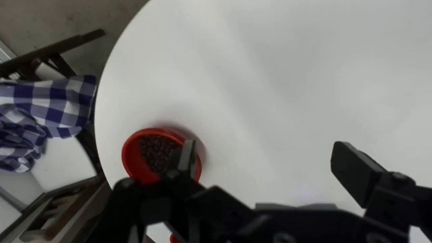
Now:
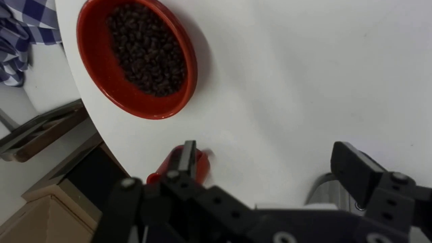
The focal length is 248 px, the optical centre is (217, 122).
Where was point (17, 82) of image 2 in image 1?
[27, 168]
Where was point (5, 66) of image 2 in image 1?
[20, 157]
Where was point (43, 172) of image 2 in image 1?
out of view
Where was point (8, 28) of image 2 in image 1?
[30, 130]
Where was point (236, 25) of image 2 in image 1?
[222, 138]
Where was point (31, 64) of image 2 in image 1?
[43, 153]
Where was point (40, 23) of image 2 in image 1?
[60, 125]
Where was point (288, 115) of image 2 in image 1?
[260, 183]
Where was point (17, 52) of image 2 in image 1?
[34, 146]
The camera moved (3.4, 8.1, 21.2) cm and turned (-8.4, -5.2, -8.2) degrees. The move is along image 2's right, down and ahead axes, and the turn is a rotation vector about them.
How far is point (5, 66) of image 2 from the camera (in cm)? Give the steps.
In image 1: (20, 157)
Lens distortion: small
With the camera's turn undone = (20, 157) rotated by (8.4, 5.2, 8.2) degrees = (54, 94)
Disparity in x = 54 - 5 = 49 px
Pixels from centre = 54 - 217 = -163 px
Depth = (focal length * move right - pixels from centre * move ahead) / disparity = (248 * 3.4 - (-163) * 21.2) / 49 = (843.2 - (-3455.6)) / 49 = 4298.8 / 49 = 87.7 cm
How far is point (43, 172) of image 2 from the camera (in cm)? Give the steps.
In image 1: out of view, so can't triangulate
Estimated depth ≈ 104.3 cm
